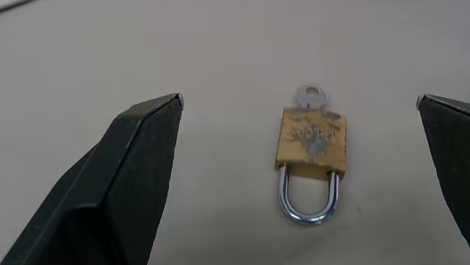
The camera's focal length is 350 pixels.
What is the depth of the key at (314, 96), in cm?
14.2
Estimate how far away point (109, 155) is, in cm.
6.5
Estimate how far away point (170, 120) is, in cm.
9.1
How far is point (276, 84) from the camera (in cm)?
15.0
